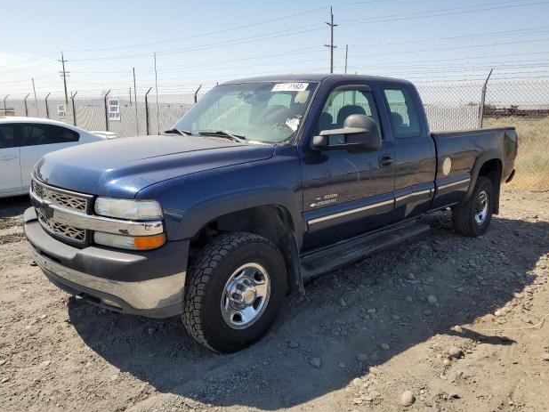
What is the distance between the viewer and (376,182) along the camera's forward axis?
13.9 feet

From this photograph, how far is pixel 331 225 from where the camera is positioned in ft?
12.8

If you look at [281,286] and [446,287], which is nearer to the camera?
[281,286]

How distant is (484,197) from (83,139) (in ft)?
21.6

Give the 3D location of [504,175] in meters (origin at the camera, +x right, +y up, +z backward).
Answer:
(3.19, 0.42, -6.42)

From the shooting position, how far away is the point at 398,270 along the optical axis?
487 cm

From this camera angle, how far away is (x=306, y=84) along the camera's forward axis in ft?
13.1

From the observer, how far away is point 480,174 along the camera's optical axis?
246 inches

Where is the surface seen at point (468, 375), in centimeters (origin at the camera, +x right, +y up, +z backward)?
(129, -113, -306)

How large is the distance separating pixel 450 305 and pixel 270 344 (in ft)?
5.84

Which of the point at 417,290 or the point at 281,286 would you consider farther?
the point at 417,290

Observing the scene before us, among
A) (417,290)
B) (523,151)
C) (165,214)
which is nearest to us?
(165,214)

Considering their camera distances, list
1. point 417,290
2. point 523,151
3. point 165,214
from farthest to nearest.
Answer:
point 523,151 > point 417,290 > point 165,214

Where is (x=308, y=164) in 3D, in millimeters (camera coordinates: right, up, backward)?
(262, 324, -3582)

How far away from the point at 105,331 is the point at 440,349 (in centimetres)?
252

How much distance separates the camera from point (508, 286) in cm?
460

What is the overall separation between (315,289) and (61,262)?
89.0 inches

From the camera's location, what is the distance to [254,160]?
3307mm

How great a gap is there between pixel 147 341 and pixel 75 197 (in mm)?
1199

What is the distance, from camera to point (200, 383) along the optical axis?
115 inches

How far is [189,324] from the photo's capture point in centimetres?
300

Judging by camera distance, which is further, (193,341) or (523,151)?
(523,151)

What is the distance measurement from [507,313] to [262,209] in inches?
93.0
